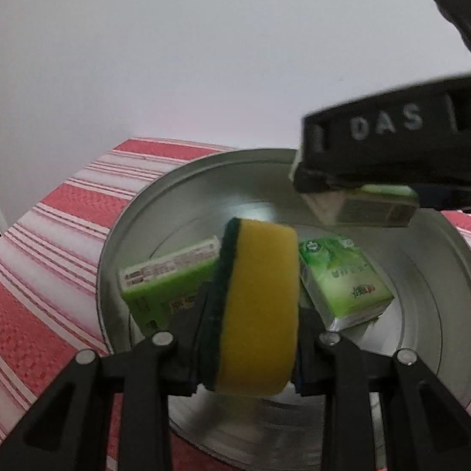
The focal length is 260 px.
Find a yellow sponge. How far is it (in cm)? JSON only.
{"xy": [249, 329], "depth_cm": 7.5}
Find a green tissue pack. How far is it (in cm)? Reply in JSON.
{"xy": [349, 294], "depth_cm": 17.2}
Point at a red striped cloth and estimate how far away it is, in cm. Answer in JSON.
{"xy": [46, 312], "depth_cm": 16.0}
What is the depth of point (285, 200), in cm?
26.9
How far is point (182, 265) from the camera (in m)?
0.15
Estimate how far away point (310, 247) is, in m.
0.20
